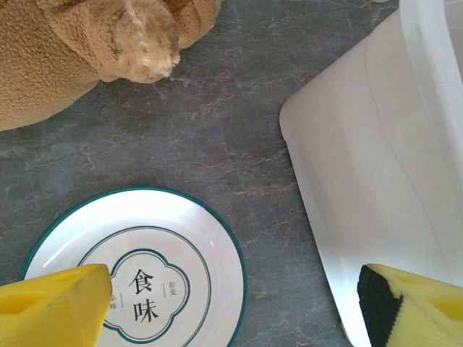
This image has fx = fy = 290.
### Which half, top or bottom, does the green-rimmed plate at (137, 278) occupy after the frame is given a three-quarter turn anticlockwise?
top

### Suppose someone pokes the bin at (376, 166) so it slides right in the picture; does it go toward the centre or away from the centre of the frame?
away from the centre

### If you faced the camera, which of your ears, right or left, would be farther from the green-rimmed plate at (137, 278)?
left

